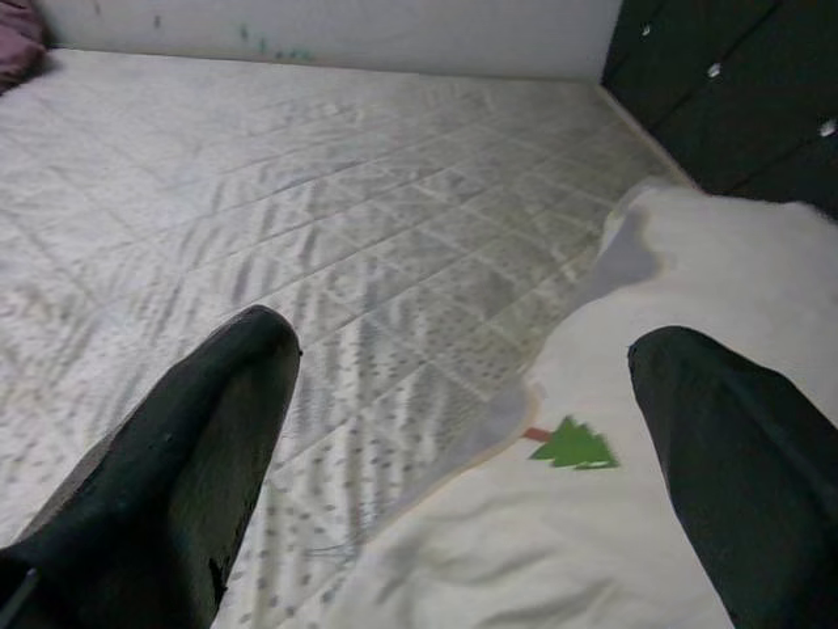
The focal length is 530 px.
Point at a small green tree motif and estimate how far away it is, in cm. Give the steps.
Pixel: (572, 444)
Edge pixels: (547, 435), (606, 467)
Size in pixels = √((606 − 547)² + (467 − 435)²) = 67 px
True size ≈ 3.9 cm
Distance = focal length × true size ÷ size in pixels = 530 × 3.9 ÷ 67 = 30.9 cm
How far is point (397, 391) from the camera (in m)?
0.511
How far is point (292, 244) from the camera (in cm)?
67.6
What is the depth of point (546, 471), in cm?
31.2
